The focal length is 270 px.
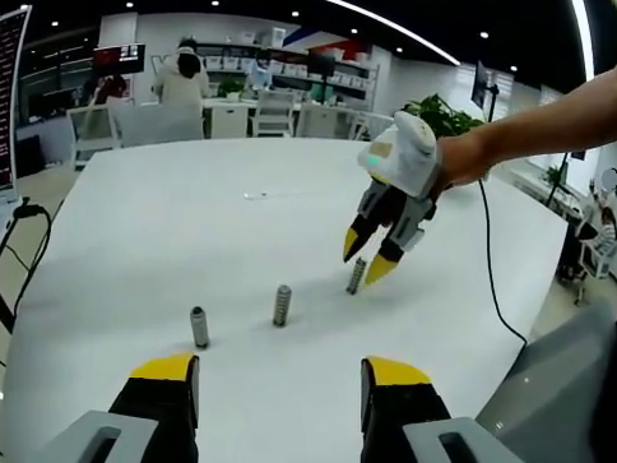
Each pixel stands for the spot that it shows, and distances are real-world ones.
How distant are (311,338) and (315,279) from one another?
106 mm

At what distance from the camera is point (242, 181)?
0.668 metres

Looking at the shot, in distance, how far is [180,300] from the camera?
0.305 m

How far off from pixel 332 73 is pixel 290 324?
437.6 cm

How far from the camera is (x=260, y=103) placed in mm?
2788

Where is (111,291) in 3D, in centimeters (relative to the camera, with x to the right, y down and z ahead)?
(-26.3, 8.0, 28.5)

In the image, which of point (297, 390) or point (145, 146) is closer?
point (297, 390)

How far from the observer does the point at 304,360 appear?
26.7 centimetres

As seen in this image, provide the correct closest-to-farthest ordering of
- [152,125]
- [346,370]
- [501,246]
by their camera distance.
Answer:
[346,370] → [501,246] → [152,125]

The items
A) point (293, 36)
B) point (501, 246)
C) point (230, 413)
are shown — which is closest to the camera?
point (230, 413)

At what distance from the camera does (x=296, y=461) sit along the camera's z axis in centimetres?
16.9

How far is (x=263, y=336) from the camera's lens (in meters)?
0.286

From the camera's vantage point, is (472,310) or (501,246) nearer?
(472,310)

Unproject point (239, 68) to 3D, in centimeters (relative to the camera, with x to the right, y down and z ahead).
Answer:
(-133.5, -331.6, 460.5)

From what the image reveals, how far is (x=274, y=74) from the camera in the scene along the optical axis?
4.911 m

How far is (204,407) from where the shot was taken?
0.646ft

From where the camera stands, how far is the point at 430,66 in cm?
537.4

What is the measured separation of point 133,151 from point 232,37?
17.493 ft

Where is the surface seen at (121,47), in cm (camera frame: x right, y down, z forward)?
(-205.8, -213.2, 197.3)

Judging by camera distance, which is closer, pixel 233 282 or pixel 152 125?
pixel 233 282

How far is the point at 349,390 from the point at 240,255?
0.840 ft

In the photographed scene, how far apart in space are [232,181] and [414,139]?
52.7cm

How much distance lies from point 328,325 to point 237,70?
18.499 ft
